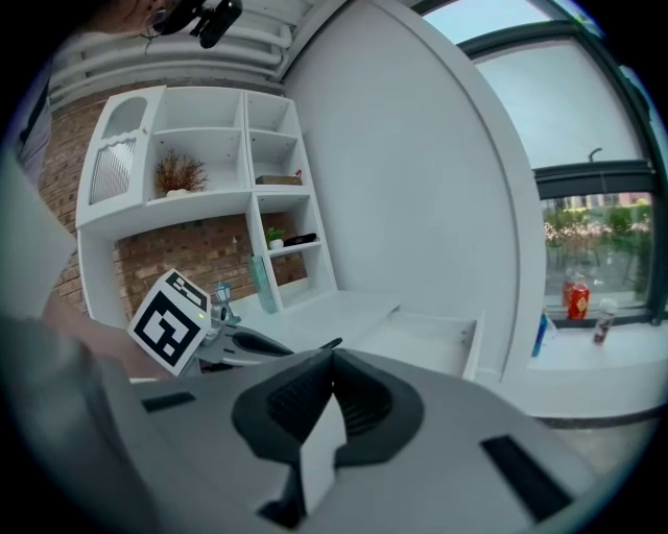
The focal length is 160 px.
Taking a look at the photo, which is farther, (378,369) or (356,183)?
(356,183)

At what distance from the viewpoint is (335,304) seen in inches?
23.61

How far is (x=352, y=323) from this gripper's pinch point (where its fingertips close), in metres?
0.334

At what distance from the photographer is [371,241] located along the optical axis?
0.720 m

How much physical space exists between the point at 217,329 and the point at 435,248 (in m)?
0.652

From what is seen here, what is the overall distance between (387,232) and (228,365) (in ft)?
2.198

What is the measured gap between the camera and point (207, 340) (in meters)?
0.124

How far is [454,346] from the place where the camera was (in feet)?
1.164

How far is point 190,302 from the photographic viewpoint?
0.114 metres

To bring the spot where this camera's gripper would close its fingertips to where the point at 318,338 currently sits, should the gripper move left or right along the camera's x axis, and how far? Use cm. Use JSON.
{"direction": "left", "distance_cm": 3.7}

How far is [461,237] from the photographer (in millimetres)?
457

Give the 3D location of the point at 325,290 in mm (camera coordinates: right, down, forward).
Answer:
(-57, 120, 815)

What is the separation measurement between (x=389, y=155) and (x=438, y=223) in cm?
33.9

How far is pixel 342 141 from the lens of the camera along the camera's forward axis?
670 mm

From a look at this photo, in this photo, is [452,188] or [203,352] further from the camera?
[452,188]

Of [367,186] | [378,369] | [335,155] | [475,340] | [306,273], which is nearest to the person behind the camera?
[378,369]

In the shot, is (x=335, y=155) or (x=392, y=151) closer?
(x=392, y=151)

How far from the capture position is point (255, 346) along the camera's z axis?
0.192 metres

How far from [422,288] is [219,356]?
0.671 m

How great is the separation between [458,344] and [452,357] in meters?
0.049

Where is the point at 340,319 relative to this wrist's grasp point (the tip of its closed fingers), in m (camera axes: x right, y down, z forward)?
(0.021, 0.104, 0.353)

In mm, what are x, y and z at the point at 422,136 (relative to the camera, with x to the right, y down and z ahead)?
(320, -490, 441)

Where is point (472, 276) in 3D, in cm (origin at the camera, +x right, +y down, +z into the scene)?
(48.5, 3.3, 45.8)

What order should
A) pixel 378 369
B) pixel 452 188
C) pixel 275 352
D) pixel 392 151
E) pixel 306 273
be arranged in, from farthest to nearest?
pixel 306 273
pixel 392 151
pixel 452 188
pixel 275 352
pixel 378 369

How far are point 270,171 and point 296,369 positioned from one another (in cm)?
102.6

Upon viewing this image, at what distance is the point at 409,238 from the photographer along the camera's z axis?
0.591 meters

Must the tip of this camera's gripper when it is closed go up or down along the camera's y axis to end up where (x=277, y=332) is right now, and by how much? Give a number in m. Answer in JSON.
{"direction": "down", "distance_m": 0.149}
